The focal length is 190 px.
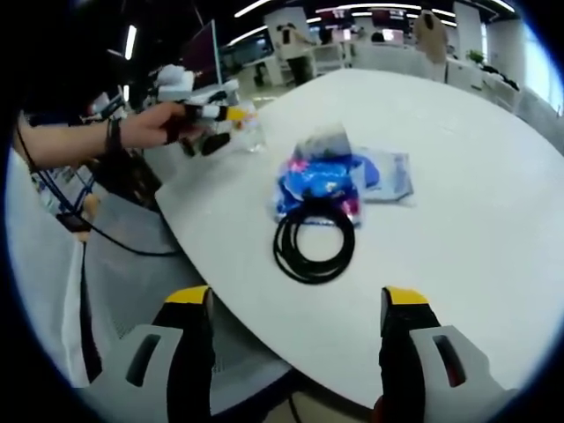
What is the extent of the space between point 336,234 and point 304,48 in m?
3.413

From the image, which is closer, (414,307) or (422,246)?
(414,307)

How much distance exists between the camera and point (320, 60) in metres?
2.057

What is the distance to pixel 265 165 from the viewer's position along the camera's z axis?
1.223 feet

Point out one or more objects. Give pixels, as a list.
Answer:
- coiled cable (314, 242)

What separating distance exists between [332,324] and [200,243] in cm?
23.8

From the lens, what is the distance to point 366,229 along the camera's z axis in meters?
0.227

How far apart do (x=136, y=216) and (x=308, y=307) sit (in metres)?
0.383

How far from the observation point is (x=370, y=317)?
15.8 cm

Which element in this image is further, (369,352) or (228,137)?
(228,137)

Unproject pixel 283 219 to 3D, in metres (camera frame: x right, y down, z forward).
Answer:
(-0.009, 0.018, 0.254)

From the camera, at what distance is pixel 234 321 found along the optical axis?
7.64 inches

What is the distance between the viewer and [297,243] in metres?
0.241

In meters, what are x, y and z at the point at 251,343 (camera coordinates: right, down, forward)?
(-0.044, 0.158, 0.170)

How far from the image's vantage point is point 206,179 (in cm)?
40.6

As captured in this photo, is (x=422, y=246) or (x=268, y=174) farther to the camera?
(x=268, y=174)

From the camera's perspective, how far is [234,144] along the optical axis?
481mm

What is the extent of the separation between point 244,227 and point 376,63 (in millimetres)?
2778
